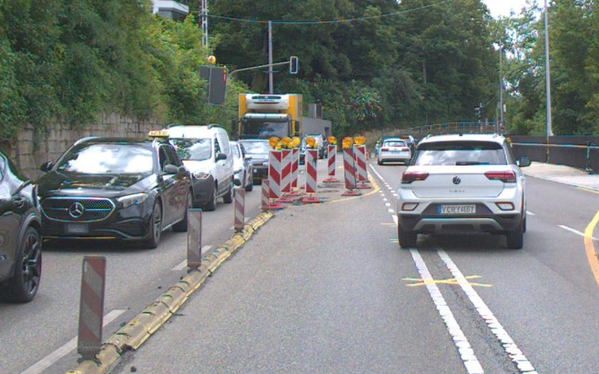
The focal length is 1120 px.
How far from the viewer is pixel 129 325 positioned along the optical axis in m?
9.41

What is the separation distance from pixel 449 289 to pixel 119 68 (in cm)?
2254

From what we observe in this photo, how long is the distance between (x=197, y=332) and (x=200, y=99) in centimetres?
3992

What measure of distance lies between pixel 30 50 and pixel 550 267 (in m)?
16.4

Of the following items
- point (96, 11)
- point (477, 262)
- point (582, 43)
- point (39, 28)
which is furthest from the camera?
point (582, 43)

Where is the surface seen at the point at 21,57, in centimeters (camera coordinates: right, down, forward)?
(-594, -265, 2443)

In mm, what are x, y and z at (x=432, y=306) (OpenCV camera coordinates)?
(1244, 1068, 10497)

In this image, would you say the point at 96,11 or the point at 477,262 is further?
the point at 96,11

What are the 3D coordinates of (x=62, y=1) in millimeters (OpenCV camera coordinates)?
(-5515, -4146, 26481)

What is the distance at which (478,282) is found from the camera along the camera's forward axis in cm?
1201

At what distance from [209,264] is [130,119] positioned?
22.9 m

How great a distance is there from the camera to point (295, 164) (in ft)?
101

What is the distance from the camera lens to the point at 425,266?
13.5 metres

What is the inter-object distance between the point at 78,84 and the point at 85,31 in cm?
232

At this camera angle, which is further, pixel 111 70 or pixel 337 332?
pixel 111 70

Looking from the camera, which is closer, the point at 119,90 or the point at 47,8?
the point at 47,8

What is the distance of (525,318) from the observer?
9543 millimetres

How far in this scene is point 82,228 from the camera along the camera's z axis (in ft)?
50.5

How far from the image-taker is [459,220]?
14.6 metres

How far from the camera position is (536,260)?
1412 cm

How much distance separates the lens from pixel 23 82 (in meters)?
24.9

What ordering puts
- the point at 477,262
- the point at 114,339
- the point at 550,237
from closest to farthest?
1. the point at 114,339
2. the point at 477,262
3. the point at 550,237

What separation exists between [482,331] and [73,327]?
332 centimetres
